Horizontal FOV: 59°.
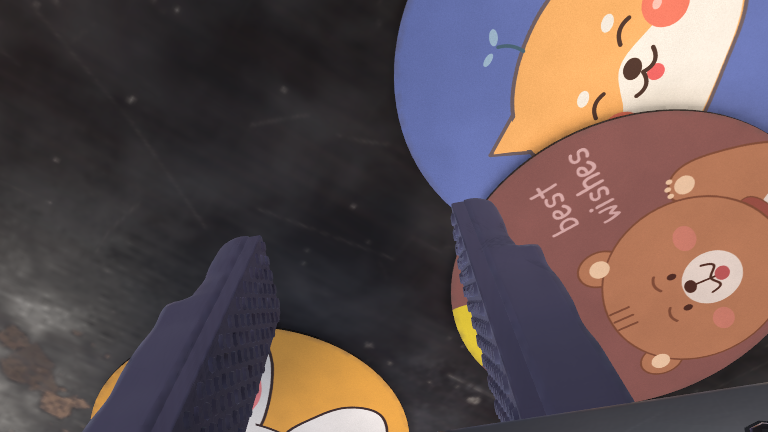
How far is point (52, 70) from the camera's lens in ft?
0.799

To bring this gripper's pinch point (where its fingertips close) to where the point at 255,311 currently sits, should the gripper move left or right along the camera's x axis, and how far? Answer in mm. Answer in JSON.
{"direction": "left", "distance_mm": 25}

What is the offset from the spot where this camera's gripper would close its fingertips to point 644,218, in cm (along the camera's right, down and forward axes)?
(11.3, -1.1, 9.7)

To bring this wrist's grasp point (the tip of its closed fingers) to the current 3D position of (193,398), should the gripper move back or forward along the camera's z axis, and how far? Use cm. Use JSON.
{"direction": "back", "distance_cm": 7.1}

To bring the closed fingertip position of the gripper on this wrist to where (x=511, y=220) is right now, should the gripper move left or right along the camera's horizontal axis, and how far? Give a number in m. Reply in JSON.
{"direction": "right", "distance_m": 0.058}

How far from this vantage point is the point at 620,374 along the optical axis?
33.1cm

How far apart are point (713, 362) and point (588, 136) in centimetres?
14.6

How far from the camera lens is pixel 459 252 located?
17.2cm

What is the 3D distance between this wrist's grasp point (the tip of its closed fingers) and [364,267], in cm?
10.9

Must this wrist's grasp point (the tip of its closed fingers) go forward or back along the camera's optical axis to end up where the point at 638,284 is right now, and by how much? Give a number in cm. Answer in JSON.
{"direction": "forward", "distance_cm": 11.6}

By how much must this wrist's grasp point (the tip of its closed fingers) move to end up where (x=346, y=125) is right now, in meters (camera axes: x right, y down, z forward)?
(-0.009, -0.046, 0.074)

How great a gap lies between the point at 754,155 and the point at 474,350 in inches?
5.65

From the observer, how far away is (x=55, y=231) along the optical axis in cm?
27.8

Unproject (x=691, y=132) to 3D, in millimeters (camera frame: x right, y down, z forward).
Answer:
(118, -32, 262)

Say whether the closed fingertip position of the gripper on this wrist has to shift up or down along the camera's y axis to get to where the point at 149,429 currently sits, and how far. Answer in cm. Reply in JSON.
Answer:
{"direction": "down", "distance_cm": 2.1}

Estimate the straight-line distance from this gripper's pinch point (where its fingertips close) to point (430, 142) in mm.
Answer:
90

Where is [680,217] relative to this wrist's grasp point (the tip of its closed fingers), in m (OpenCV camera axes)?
(0.128, -0.011, 0.097)

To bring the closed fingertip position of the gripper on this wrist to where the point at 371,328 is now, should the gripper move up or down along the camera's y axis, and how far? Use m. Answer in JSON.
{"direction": "down", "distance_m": 0.040}

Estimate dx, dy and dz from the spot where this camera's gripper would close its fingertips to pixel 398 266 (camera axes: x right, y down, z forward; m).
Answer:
(0.012, 0.010, 0.109)

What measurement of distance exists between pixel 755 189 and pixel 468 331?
133 millimetres
